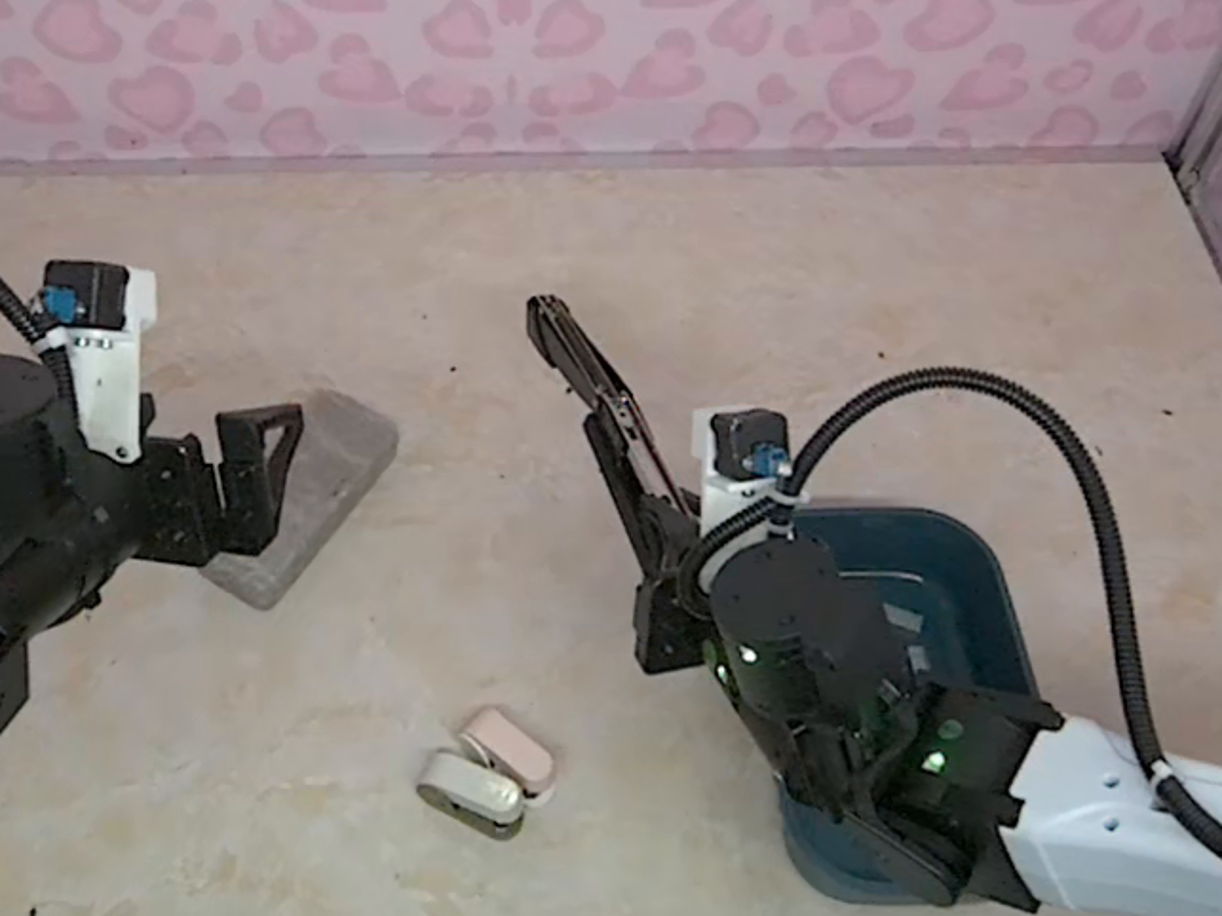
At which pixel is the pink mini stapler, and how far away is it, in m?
(502, 742), 0.877 m
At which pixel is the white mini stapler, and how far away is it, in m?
(460, 787), 0.860 m
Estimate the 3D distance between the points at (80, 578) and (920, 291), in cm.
77.6
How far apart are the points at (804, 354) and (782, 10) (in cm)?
28.3
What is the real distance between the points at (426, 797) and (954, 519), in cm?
38.8
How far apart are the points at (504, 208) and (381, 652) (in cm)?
41.8
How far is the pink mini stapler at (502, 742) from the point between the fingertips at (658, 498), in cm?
18.9
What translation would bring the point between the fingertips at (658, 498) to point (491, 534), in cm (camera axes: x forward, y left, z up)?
18.2, 9.0, -5.2
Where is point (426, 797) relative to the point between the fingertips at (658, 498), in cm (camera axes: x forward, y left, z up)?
5.0, 13.5, -19.0
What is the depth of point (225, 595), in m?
0.97
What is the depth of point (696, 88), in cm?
121.1
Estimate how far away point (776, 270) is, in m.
1.17
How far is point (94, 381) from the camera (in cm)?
65.8
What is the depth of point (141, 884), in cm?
85.5
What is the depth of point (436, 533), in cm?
100.9
